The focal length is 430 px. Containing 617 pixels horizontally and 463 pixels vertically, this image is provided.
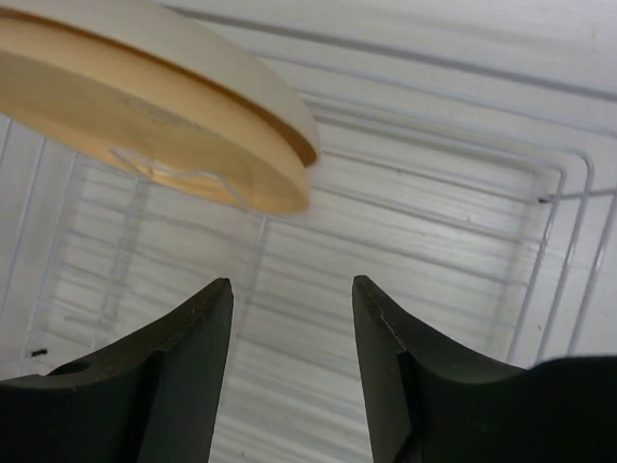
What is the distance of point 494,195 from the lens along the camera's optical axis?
1.012ft

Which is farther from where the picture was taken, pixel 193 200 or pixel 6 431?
pixel 193 200

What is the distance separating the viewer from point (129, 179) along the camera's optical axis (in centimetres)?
35.6

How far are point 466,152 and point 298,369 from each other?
20.7cm

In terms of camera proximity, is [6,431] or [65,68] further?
[65,68]

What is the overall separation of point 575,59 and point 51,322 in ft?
1.527

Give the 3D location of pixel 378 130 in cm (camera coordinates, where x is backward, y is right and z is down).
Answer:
(-32.3, 5.3, -7.6)

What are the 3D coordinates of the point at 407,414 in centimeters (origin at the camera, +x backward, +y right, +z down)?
(-6.9, 1.6, 3.0)

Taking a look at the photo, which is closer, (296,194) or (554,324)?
(296,194)

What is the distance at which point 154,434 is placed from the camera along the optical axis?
7.4 centimetres

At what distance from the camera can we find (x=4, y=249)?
1.231 ft

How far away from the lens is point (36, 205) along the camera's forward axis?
1.215ft

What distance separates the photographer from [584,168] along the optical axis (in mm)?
299

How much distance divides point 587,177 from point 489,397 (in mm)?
316

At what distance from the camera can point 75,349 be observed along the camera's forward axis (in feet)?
1.187

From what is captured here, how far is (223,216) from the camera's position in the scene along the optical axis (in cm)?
34.2

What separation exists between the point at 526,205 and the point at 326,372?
0.630 feet
